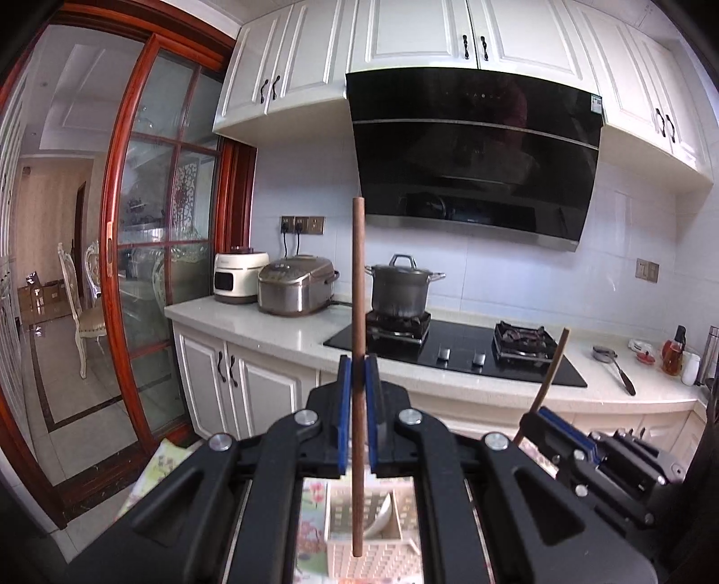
### Estimate the distance between the camera and the white spoon at (380, 516).
23.3 centimetres, roughly.

### Is the black range hood at (472, 157) more than 200 centimetres from where the picture was taken?
no

### Is the pale kitchen counter at (270, 323) more than 140 centimetres from where the picture was taken?
no

### is the rice cooker at (296, 287) closer than 70 centimetres to the camera
no

### Taking the spot at (306, 105) as the closer one, how much farther is the spot at (187, 245)?
Around 38.1 centimetres deeper.

### Range to the lidded steel pot at (400, 287)?
The camera is 86.0 centimetres from the lidded steel pot at (400, 287).

### So how far away from us is the spot at (571, 170) in this picture?
67.4 centimetres or so.

